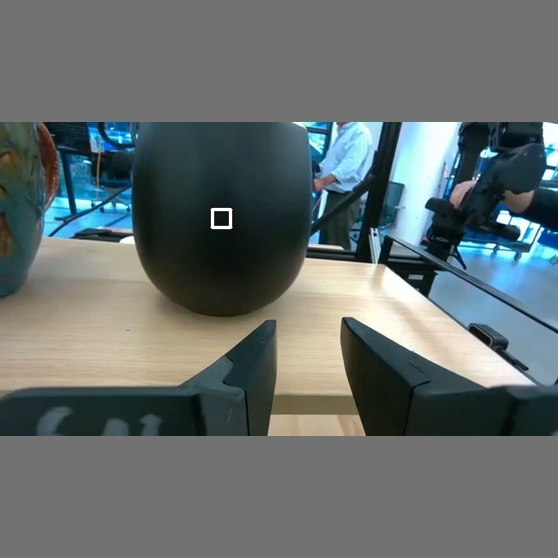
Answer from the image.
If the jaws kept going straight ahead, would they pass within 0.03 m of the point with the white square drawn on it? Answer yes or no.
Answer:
No.
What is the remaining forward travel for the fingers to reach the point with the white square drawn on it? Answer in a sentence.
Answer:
Along the tool axis, the point with the white square drawn on it sits beyond the tool tip by 0.041 m.
